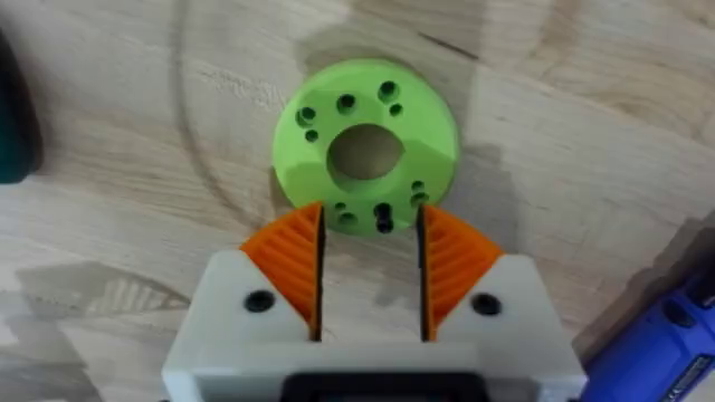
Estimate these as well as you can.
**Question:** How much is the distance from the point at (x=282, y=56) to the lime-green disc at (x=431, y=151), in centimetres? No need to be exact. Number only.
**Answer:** 8

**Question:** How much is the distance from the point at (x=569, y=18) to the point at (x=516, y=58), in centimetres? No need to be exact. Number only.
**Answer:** 3

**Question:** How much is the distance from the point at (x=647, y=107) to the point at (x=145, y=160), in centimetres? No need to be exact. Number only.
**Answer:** 26

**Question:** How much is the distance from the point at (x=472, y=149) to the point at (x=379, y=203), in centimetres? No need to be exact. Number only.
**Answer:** 6

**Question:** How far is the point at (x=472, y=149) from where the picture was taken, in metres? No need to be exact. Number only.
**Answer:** 0.21

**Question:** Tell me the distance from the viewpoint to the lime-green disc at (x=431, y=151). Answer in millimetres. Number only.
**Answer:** 191

